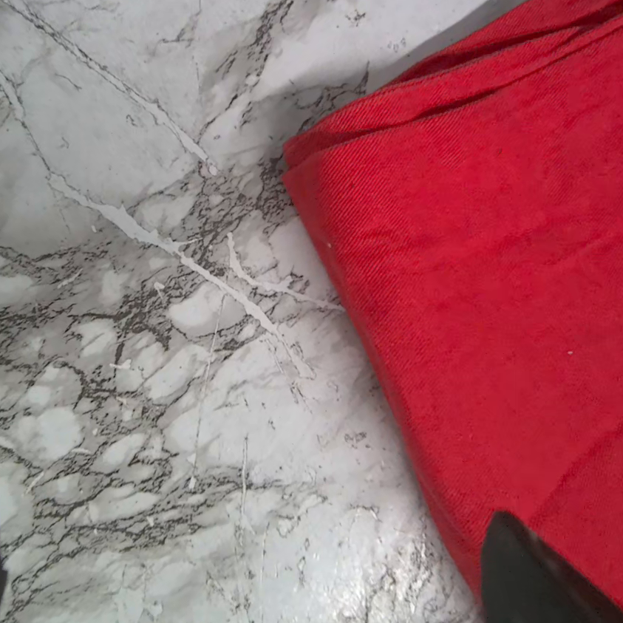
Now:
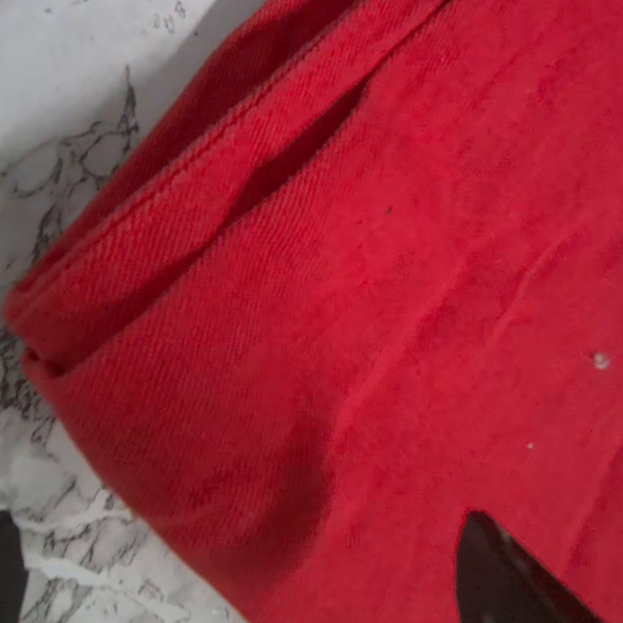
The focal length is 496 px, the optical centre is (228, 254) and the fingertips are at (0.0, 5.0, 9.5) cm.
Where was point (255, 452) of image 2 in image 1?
[399, 231]
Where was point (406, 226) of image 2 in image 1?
[509, 167]
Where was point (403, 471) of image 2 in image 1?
[477, 306]
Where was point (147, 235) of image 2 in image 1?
[373, 110]
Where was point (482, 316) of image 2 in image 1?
[549, 253]
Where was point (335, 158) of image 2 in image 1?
[475, 110]
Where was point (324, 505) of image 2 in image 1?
[428, 280]
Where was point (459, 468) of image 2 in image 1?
[514, 339]
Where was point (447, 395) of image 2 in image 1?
[516, 286]
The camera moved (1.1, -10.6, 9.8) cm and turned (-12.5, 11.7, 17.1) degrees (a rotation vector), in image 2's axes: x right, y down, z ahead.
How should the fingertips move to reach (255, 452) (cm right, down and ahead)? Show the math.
Same point in image 1: (399, 231)
Lens distortion: small
Without the rotation = (399, 231) rotated by (12.5, -11.7, -17.1) degrees = (268, 89)
Shift in y = 89 - 452 = -363 px
Pixels from centre = 89 - 254 = -165 px
Depth = (focal length × move down - pixels from centre × move ahead) / shift = (496 × (-10.6) - (-165) × 9.8) / (-363) = (-5257.6 - (-1617)) / (-363) = -3640.6 / (-363) = 10.0 cm
Right of the camera ≈ 0.5 cm
Down from the camera ≈ 3.7 cm
Offset = (right, down, depth) - fingertips = (0.5, 3.7, 10.0) - (0.0, 5.0, 9.5) = (0.5, -1.3, 0.5) cm
Is that point where the fingertips would close? maybe
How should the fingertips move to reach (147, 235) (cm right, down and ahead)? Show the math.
Same point in image 1: (373, 110)
Lens distortion: small, but non-square pixels can throw off triangulation
Depth ≈ 10.0 cm
Right of the camera = (x - centre x) × depth / focal length = (147 - 228) × 10.0 / 496 = -1.6 cm
Down from the camera = (y - centre y) × depth / focal length = (235 - 254) × 10.0 / 496 = -0.4 cm
Offset = (right, down, depth) - fingertips = (-1.6, -0.4, 10.0) - (0.0, 5.0, 9.5) = (-1.6, -5.4, 0.5) cm
Is that point where the fingertips would close? no
